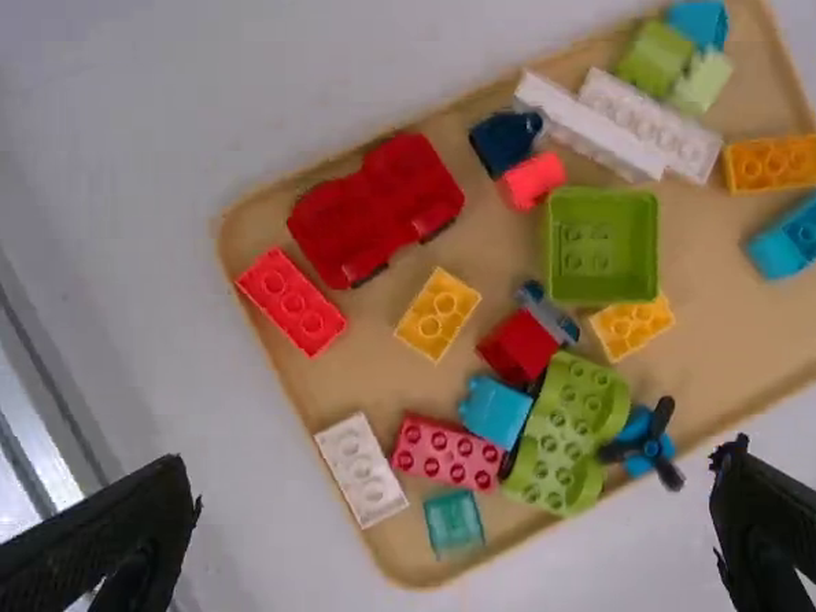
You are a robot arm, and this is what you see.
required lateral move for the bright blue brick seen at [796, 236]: Right.
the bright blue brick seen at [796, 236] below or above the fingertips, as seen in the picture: Above.
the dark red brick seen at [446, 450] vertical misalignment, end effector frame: 6.1 inches down.
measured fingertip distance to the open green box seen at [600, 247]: 9.8 inches.
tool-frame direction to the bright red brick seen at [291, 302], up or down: Down.
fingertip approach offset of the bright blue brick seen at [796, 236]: 9.7 inches.
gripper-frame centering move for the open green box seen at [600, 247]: 3.5 inches to the right, 1.8 inches down.
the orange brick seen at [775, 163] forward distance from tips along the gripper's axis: 10.4 inches.
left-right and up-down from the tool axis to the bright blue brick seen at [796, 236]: 8.6 inches to the right, 1.8 inches down.
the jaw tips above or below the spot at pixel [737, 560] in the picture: Above.
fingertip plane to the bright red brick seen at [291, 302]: 8.2 inches.
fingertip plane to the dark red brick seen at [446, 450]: 6.8 inches.
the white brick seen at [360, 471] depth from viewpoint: 12.6 inches.
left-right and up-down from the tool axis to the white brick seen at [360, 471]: 2.2 inches to the left, 6.5 inches down.
